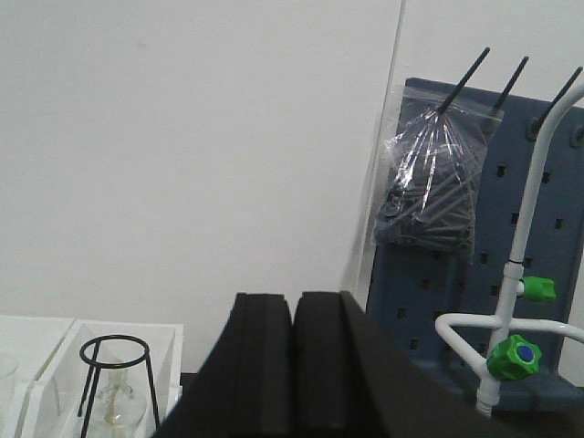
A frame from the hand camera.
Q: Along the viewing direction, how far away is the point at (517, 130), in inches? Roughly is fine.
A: 31 in
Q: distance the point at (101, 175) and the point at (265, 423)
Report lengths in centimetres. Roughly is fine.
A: 70 cm
